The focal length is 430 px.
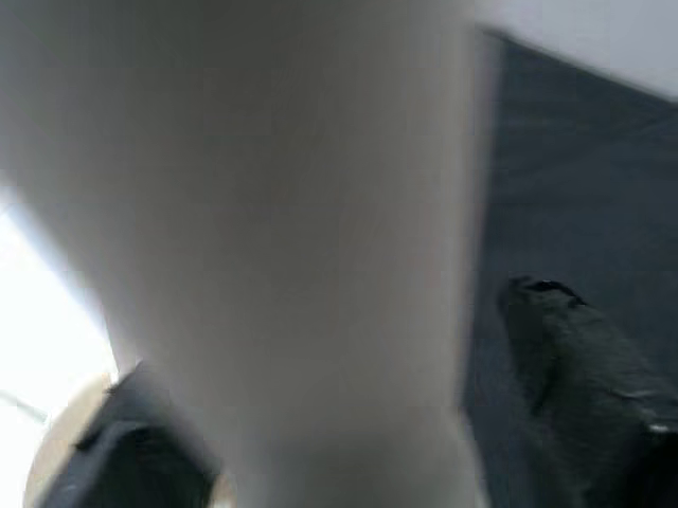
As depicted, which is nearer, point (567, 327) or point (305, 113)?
point (305, 113)

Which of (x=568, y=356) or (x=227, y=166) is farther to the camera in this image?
(x=568, y=356)

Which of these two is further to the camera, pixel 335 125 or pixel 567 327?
pixel 567 327

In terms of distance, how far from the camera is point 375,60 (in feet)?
0.128

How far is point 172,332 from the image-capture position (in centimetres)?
5.6

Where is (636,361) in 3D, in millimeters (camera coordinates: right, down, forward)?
(42, 16, 60)

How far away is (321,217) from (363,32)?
0.059ft

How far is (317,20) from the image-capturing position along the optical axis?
0.122ft

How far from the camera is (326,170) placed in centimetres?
4.3

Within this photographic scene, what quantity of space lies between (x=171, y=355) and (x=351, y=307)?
26 mm

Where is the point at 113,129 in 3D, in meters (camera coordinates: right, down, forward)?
(-0.022, -0.012, 0.042)

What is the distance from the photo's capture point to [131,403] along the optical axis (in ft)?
0.204

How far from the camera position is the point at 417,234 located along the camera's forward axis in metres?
0.049

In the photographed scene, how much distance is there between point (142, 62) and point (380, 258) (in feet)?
0.101

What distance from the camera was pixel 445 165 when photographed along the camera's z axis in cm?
4.7

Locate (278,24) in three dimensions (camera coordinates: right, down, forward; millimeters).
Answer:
(-5, -19, 37)

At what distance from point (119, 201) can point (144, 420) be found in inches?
1.32

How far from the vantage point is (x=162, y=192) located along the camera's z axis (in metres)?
0.045

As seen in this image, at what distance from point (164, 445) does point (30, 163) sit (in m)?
0.043

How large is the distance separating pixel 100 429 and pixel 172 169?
1.64 inches

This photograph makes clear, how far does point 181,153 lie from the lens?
0.139 ft
